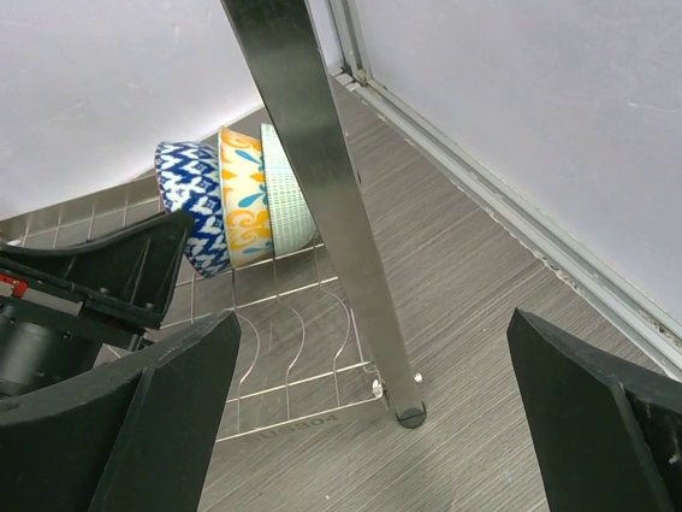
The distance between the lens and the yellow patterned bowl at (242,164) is thirty-six centimetres.
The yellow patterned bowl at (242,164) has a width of three centimetres.
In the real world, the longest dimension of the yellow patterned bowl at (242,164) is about ten centimetres.
